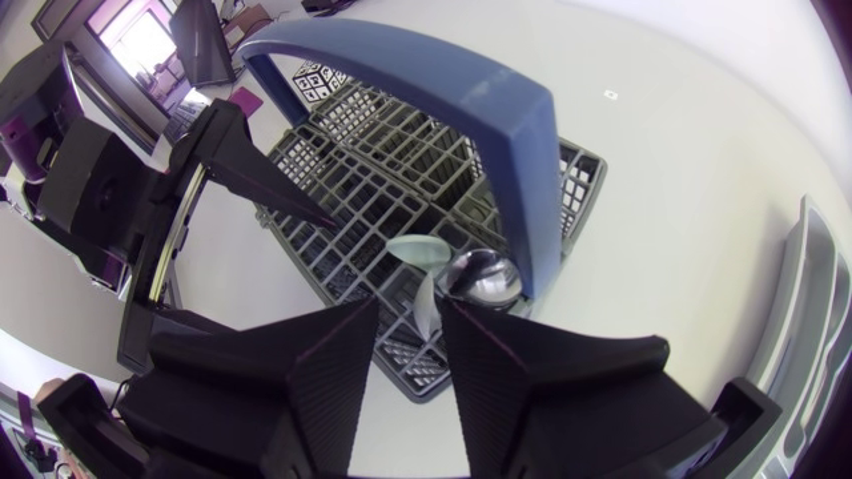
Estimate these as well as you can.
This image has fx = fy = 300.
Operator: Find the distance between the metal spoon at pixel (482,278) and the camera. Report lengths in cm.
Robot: Measured from the camera, the metal spoon at pixel (482,278) is 11.8 cm away.
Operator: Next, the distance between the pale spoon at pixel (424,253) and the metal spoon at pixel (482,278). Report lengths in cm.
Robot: Measured point to point, the pale spoon at pixel (424,253) and the metal spoon at pixel (482,278) are 2.6 cm apart.
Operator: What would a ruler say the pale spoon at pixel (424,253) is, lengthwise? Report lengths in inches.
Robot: The true length of the pale spoon at pixel (424,253), not its pixel size, is 1.0 in.
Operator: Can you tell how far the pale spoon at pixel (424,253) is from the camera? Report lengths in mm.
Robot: Seen from the camera, the pale spoon at pixel (424,253) lies at a depth of 126 mm.
